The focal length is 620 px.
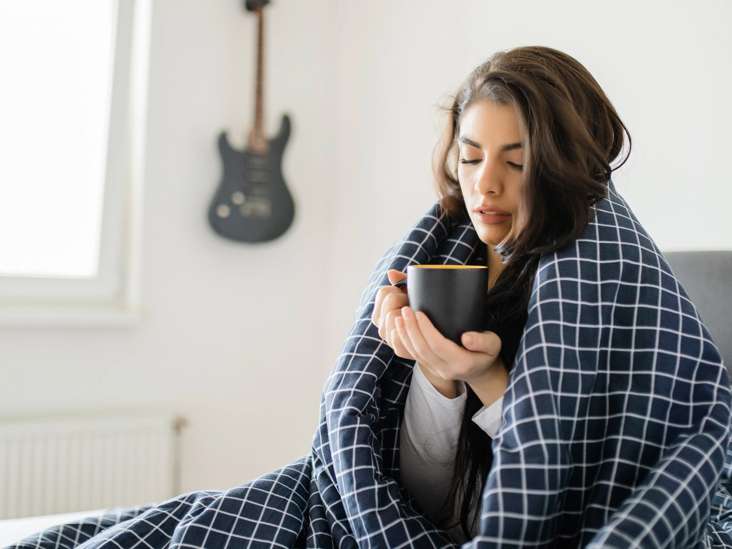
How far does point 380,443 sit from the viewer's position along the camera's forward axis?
0.87 m

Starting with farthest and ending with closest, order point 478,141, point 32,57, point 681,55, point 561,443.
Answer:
point 32,57 → point 681,55 → point 478,141 → point 561,443

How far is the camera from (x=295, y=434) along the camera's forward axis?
2.40m

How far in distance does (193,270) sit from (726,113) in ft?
5.41

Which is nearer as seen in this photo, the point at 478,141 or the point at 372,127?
the point at 478,141

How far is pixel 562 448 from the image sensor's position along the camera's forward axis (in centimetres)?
65

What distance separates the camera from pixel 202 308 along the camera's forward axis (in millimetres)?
2190

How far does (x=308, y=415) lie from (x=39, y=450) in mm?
939

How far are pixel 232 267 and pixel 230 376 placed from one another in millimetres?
395

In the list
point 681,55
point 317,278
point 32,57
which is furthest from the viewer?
point 317,278

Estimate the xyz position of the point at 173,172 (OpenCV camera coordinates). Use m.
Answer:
(-0.66, -0.35, 2.13)

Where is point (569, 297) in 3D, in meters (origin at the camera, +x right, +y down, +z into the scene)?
(0.24, 0.03, 0.71)

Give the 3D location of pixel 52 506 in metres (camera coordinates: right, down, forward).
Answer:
(-0.95, 0.70, 1.89)

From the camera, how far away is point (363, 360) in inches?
34.8

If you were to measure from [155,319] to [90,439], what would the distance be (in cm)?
42

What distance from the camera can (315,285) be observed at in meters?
2.45

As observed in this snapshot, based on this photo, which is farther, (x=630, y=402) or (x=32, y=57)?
(x=32, y=57)

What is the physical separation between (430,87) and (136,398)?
4.60ft

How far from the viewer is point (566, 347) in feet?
2.24

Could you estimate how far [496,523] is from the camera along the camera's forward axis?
0.61 metres

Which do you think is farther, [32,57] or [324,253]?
[324,253]

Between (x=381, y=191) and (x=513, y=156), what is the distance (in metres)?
1.38

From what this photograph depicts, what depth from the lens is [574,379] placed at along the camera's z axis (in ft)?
2.21
